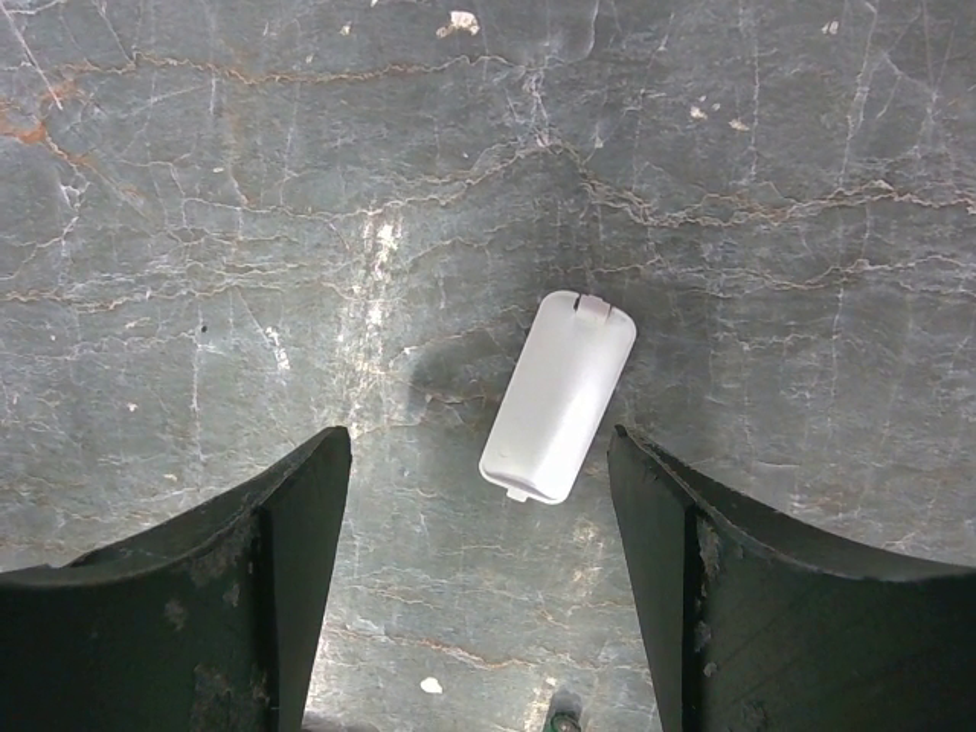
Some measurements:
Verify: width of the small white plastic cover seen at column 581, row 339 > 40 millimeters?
No.
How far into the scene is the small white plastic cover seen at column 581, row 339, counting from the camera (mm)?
About 161 millimeters.
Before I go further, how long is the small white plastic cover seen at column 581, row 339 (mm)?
About 62 millimeters.
